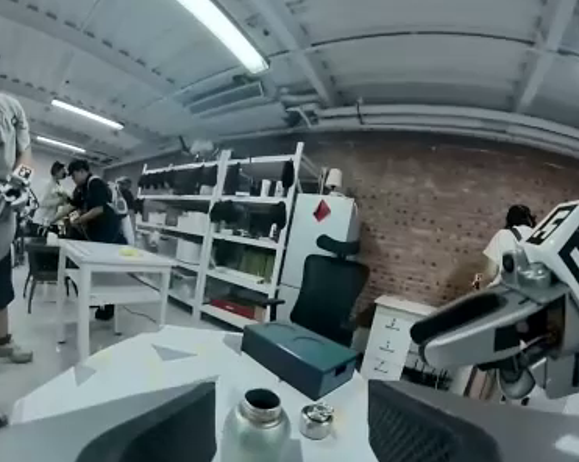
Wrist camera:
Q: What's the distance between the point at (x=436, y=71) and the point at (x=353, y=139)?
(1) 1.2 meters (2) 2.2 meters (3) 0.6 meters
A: (1) 1.2 meters
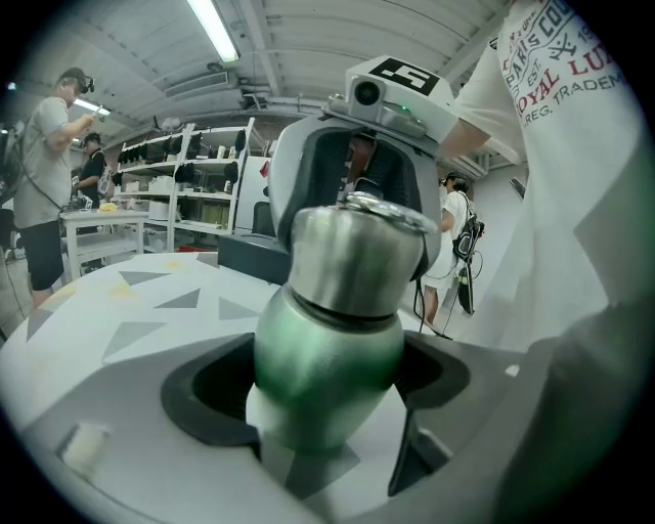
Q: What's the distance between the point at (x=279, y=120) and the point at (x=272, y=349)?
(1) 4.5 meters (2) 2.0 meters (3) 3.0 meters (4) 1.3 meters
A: (3) 3.0 meters
